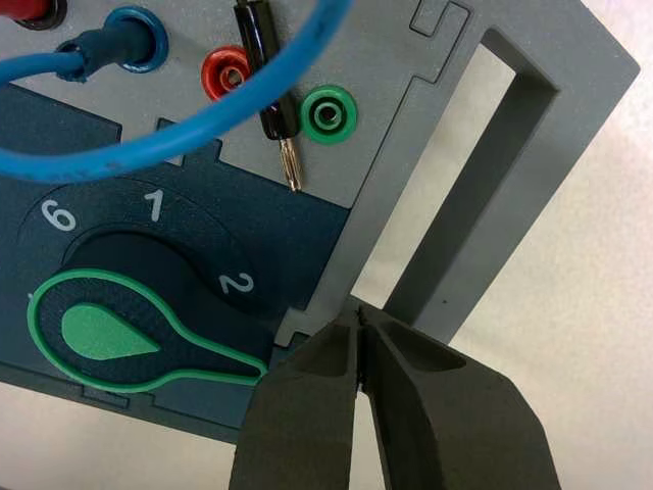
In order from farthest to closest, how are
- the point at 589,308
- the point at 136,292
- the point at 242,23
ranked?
1. the point at 589,308
2. the point at 136,292
3. the point at 242,23

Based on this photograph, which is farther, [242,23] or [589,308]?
[589,308]

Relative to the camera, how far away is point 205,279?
0.132 meters

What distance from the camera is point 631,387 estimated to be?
266 mm

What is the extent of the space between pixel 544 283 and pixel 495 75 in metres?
0.115

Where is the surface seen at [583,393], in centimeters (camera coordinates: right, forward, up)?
(16.3, 27.1, -9.4)

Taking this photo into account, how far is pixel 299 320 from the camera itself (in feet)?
0.453

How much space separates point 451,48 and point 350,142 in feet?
0.107

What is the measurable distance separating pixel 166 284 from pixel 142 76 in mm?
54

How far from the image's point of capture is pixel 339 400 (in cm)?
7.7

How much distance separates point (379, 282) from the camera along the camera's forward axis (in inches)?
9.33

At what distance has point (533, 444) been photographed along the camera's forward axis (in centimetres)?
7.0

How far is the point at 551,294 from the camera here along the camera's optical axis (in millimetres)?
235

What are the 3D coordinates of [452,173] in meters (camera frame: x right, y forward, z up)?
(0.060, 0.204, 0.034)

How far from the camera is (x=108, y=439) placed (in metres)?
0.318

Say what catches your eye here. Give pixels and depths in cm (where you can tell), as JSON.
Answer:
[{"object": "blue wire", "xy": [38, 167]}, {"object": "green knob", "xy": [107, 331], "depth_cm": 12.4}, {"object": "loose black plug", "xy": [275, 102]}, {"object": "grey handle", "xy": [474, 246], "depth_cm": 13.0}, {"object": "blue socket", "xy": [160, 41], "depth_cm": 10.1}, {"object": "green socket", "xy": [329, 111], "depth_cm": 10.8}]

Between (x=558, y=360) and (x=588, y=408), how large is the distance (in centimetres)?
5.1

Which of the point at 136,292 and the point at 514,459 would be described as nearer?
the point at 514,459
